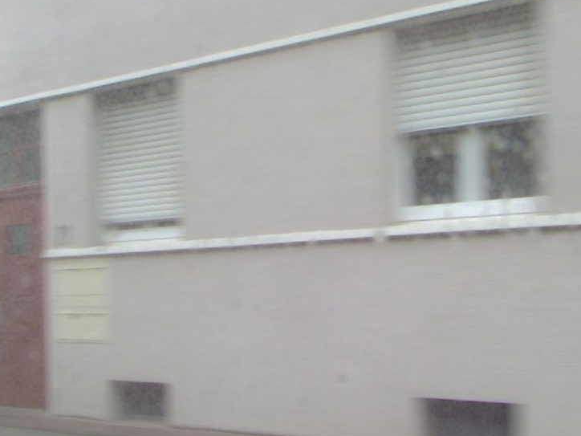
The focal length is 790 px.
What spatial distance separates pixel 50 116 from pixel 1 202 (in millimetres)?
1360

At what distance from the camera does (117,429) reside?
762 centimetres

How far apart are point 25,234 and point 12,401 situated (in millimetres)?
2042

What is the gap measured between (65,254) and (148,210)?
1103mm

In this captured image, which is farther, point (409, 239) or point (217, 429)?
point (217, 429)

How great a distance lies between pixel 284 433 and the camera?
21.5 ft

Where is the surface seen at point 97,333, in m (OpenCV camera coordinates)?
(-1.94, 1.12, 7.93)

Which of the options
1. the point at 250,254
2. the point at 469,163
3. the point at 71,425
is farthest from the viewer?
the point at 71,425

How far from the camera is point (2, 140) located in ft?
32.0

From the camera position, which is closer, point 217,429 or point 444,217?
point 444,217

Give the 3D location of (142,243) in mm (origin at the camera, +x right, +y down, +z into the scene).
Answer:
(-1437, 251, 7760)

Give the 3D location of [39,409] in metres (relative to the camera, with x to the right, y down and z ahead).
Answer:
(-2.75, 2.03, 8.61)

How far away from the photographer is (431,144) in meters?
6.68

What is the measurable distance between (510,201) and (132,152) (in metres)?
3.89

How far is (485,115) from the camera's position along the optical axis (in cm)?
598

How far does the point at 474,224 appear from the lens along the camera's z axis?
19.0 ft

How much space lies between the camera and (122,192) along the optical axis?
810cm

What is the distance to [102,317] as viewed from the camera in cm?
791

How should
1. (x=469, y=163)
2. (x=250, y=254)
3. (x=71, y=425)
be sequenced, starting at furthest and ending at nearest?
(x=71, y=425), (x=250, y=254), (x=469, y=163)

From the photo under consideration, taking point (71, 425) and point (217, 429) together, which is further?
point (71, 425)

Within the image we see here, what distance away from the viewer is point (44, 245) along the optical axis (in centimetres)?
871

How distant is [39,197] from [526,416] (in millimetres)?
5792

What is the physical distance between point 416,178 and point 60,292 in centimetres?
392
